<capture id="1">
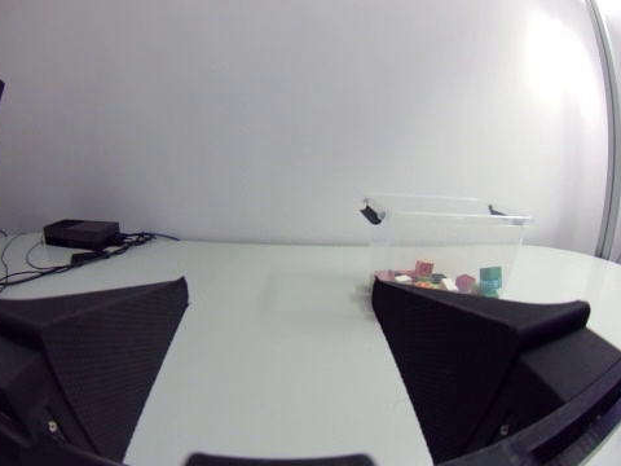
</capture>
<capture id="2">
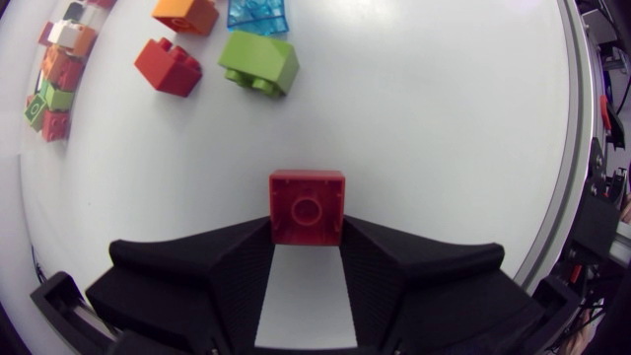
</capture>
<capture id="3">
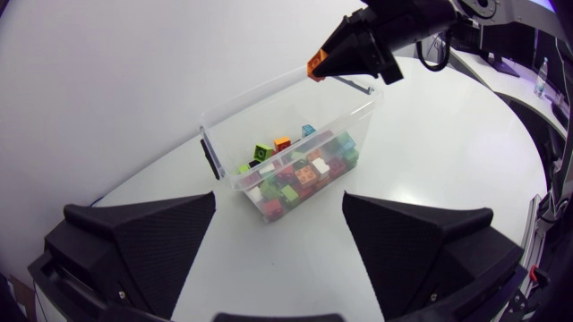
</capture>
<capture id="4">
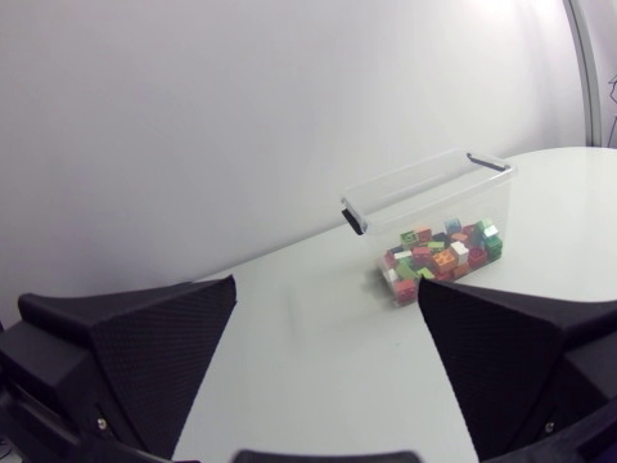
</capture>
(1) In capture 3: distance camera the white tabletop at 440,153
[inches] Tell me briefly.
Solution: Maybe 14.9 inches.
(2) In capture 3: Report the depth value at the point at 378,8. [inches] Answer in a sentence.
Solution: It's 6.4 inches away.
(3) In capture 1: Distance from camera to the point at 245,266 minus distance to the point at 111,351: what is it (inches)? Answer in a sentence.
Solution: The point at 245,266 is 23.3 inches farther back.
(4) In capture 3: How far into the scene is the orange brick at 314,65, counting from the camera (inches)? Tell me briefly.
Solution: Roughly 9.6 inches from the viewpoint.
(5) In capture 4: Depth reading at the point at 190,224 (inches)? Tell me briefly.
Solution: Looks like 30.0 inches.
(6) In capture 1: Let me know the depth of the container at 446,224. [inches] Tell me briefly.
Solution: Maybe 14.8 inches.
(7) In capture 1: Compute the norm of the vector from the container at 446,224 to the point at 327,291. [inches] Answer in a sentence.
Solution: I'd say 10.1 inches.
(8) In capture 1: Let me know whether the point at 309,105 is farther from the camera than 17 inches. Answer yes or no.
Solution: yes
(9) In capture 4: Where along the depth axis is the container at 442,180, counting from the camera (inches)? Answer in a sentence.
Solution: I'd say 21.5 inches.
